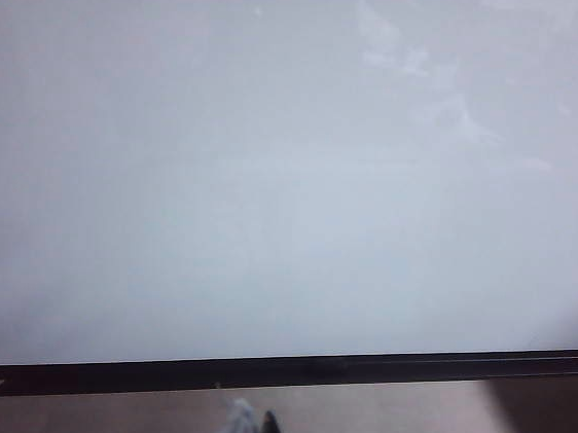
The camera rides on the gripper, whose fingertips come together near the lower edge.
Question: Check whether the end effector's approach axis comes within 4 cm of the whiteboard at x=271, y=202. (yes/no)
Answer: No

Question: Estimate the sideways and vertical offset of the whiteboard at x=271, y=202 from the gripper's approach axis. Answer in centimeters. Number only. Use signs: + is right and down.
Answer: (-2.0, 8.9)

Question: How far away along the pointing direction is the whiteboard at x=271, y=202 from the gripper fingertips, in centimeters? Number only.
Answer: 31.3

